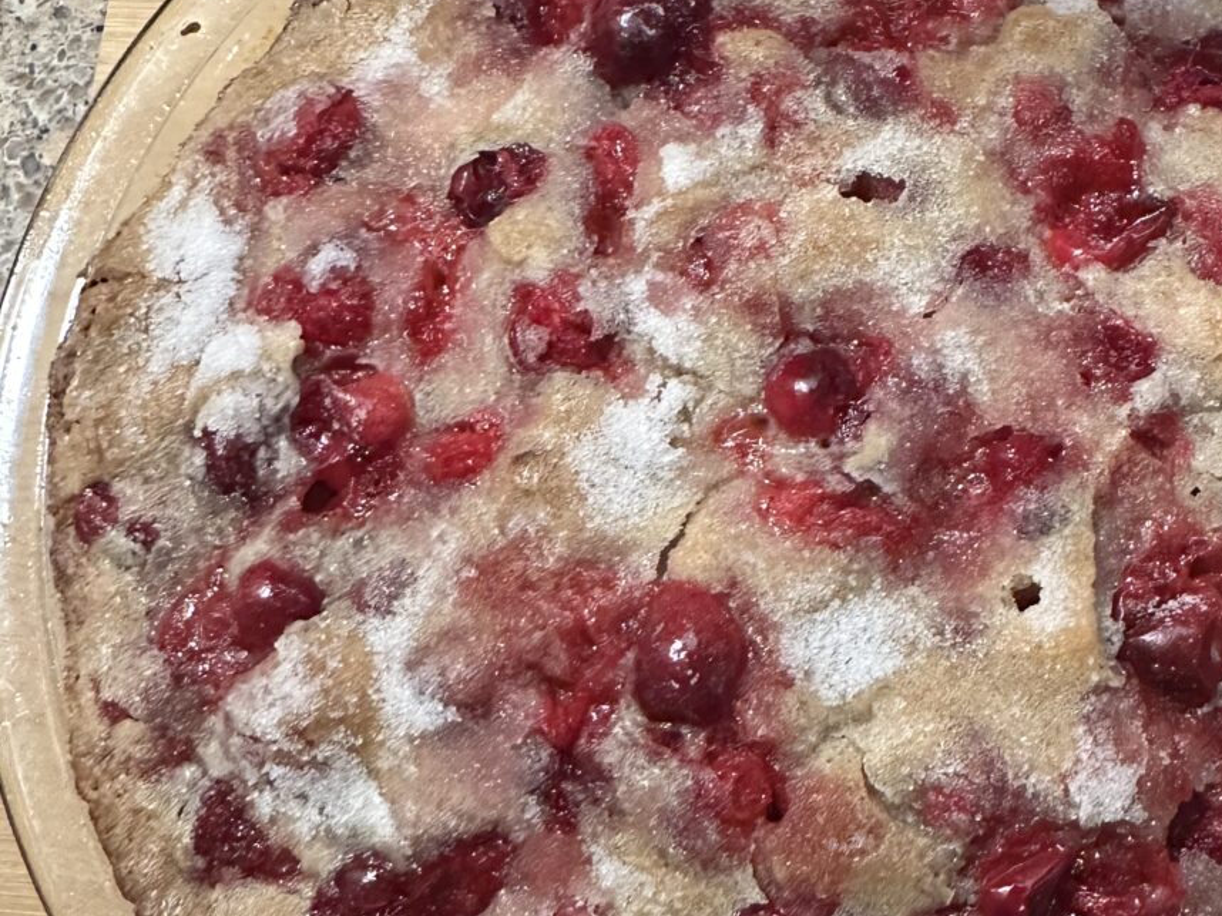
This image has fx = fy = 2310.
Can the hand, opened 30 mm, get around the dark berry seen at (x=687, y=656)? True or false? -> true
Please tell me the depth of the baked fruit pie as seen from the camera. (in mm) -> About 330 mm from the camera.
